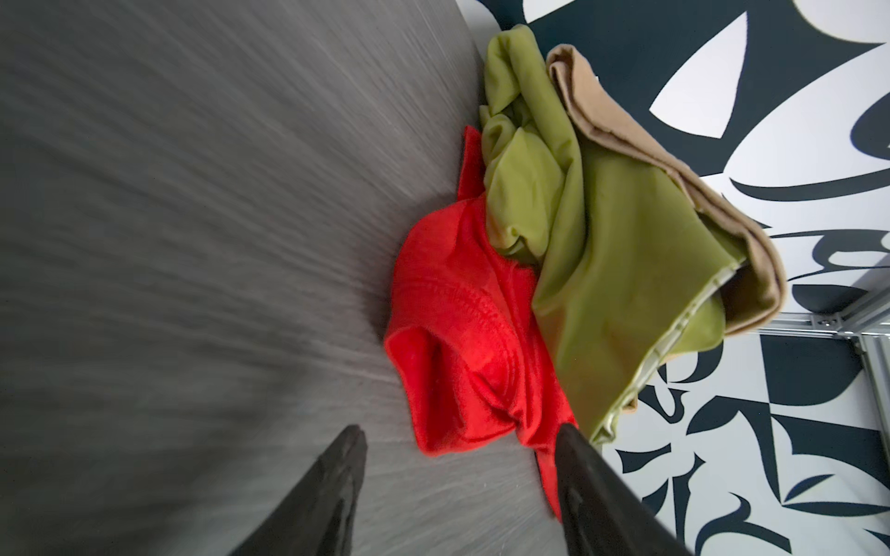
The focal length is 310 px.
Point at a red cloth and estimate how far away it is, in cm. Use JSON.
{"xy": [465, 346], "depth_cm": 13.0}
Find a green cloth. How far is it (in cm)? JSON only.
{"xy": [591, 215], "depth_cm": 16.2}
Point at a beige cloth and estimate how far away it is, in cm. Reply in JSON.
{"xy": [755, 292], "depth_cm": 15.2}
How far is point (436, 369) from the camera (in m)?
0.151
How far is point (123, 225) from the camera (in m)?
0.071
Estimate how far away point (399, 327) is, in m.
0.118
